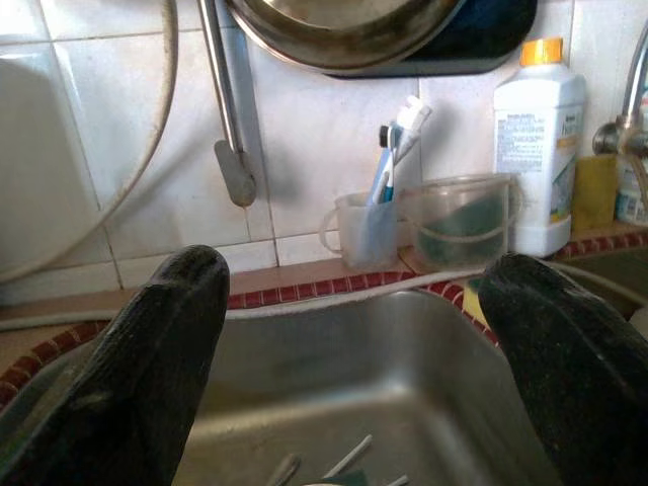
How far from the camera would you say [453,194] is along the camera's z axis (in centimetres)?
39.9

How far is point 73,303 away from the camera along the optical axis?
0.453 metres

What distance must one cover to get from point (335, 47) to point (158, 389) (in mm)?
388

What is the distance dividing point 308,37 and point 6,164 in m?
0.337

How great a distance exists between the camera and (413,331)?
17.01 inches

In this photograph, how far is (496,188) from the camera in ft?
1.363

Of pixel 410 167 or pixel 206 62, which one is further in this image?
pixel 410 167

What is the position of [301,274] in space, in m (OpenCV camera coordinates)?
(-0.031, 0.041, 0.477)

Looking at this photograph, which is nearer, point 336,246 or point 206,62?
point 206,62

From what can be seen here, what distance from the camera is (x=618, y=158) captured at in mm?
506

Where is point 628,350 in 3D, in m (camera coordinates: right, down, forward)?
(0.047, 0.017, 0.063)

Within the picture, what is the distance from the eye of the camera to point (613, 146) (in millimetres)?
507

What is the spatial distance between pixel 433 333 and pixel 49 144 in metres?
0.444

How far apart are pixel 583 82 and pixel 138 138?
0.469 metres

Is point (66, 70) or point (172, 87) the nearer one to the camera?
point (172, 87)

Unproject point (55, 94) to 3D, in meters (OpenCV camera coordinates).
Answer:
(-0.278, -0.148, 0.415)

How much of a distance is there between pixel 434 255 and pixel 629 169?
0.958ft

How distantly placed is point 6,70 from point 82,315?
253 mm

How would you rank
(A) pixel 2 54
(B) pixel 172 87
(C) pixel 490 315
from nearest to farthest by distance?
(C) pixel 490 315, (B) pixel 172 87, (A) pixel 2 54

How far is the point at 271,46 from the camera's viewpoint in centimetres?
41.6

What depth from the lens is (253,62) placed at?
43.4cm

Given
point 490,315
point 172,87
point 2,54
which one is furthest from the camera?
point 2,54

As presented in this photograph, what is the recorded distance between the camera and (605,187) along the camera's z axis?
512mm
